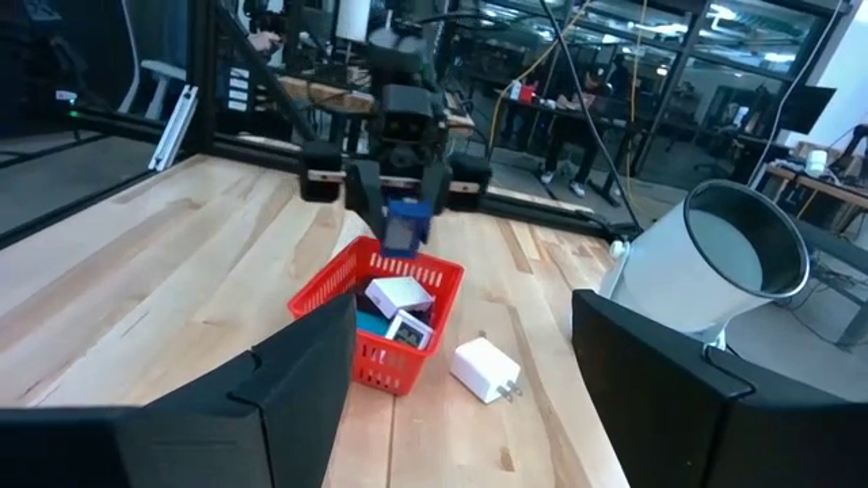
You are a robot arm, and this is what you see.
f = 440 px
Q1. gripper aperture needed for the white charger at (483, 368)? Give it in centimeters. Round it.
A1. approximately 6 cm

